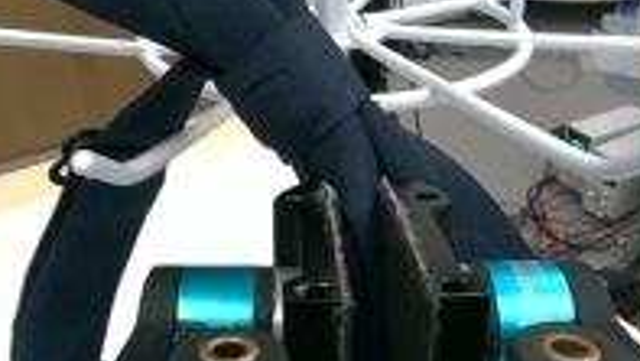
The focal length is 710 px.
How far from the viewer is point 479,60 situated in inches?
96.64

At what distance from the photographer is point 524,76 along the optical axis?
7.713 ft

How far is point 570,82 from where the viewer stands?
7.526ft

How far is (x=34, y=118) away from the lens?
1.865 m

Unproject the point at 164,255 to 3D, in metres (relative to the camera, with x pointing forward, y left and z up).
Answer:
(0.439, 0.098, -0.047)

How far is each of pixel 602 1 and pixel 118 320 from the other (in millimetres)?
2549

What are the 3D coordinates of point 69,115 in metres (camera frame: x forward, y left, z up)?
(1.918, 0.689, 0.178)

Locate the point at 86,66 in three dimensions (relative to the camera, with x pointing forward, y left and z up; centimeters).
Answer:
(188.6, 63.1, 30.5)

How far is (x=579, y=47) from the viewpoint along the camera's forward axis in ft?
0.585

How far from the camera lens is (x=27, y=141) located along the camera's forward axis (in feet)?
6.177

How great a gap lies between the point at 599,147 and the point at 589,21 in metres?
1.219

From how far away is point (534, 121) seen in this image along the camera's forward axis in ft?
6.783

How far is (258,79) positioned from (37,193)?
1.547 feet

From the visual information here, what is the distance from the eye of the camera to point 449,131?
2059 mm

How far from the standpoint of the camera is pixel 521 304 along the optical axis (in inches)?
3.28

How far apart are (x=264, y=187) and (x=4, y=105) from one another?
1.527 meters
